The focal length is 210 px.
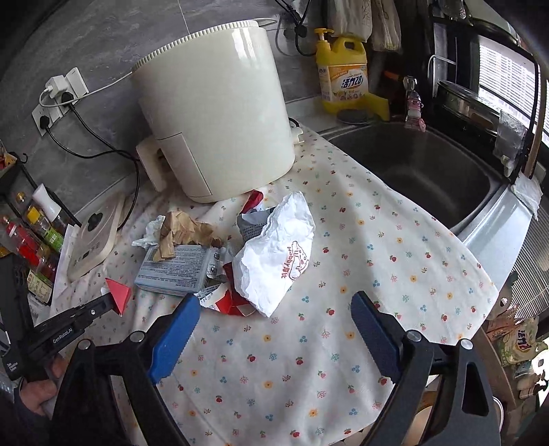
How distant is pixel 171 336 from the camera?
78 millimetres

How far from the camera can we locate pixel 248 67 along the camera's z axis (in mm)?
191

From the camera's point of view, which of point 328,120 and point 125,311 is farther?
point 328,120

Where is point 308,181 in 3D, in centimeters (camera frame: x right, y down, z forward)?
(5.2, -8.1, 31.0)

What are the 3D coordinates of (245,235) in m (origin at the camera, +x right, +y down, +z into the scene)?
(-0.030, 0.000, 0.215)

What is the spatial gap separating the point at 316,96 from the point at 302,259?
1.561ft

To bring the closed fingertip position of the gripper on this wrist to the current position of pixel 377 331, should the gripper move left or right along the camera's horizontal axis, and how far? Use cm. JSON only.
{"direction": "right", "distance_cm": 4.5}

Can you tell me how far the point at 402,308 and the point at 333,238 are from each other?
113 mm

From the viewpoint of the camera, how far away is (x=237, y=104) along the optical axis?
21.8 cm

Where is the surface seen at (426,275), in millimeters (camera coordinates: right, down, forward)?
(160, 42, 177)

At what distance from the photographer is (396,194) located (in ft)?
0.786

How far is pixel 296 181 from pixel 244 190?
82 mm

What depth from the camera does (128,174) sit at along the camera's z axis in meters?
0.428

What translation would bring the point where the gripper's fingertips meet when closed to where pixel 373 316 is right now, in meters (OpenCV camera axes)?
(0.045, 0.002, -0.043)

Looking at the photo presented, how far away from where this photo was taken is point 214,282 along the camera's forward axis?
0.236 meters

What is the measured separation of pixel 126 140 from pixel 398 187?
2.271 feet

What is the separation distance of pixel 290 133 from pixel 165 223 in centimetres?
23.3

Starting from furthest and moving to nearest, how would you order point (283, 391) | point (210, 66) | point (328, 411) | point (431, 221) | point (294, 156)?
point (294, 156), point (431, 221), point (210, 66), point (283, 391), point (328, 411)

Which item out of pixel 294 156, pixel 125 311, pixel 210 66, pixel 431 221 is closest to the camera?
pixel 210 66

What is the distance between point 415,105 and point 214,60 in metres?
0.380

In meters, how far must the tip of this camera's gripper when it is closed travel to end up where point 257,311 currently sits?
0.089

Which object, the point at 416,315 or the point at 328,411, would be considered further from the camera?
the point at 416,315

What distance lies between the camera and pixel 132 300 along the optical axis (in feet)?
0.807

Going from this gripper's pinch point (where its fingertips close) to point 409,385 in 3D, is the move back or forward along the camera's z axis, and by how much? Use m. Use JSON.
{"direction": "back", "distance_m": 0.085}

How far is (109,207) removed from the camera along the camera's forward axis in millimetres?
392

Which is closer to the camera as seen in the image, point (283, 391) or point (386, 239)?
point (283, 391)

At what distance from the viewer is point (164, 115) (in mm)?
207
